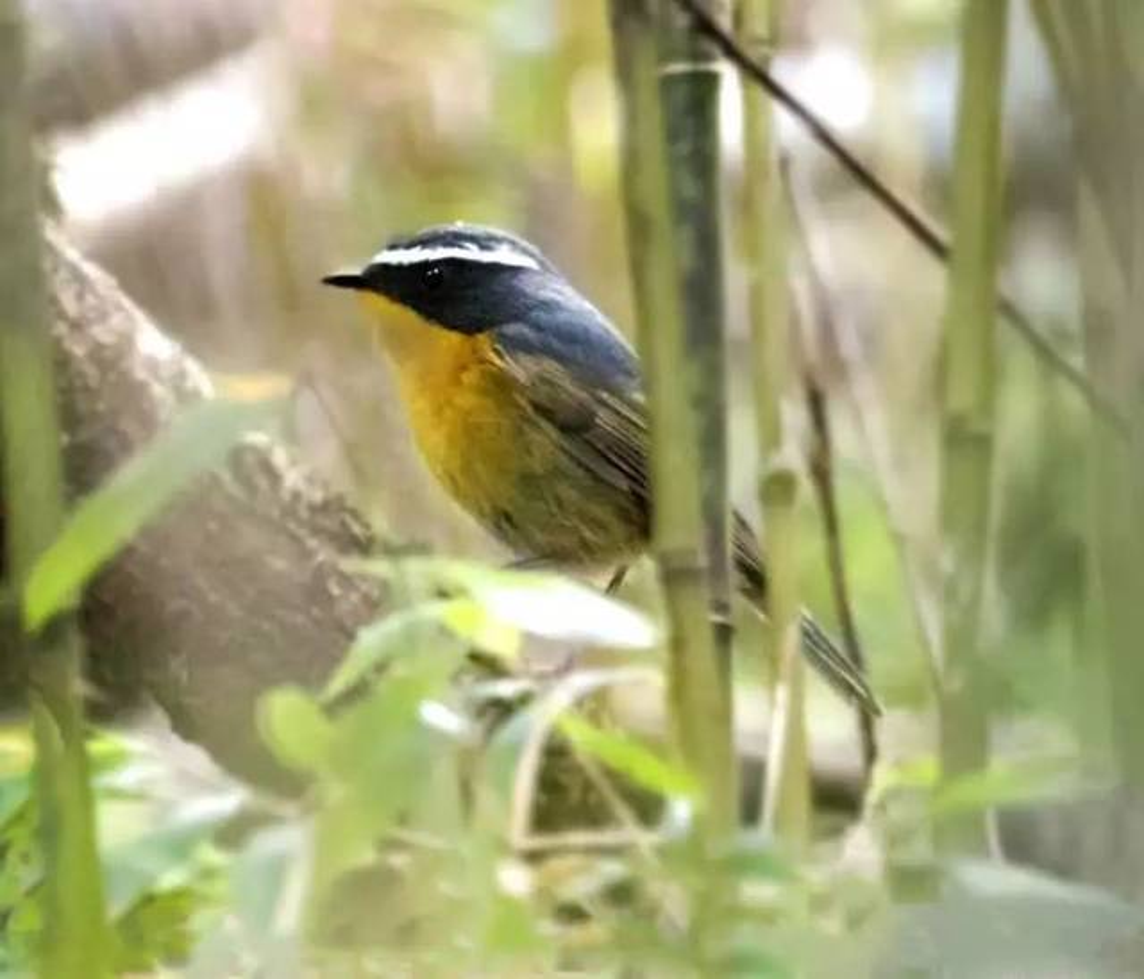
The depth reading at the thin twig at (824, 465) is 0.66 m.
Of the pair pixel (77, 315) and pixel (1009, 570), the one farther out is pixel (77, 315).
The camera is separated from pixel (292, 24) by 0.97 m.
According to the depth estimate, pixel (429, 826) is 0.48 m from the camera.
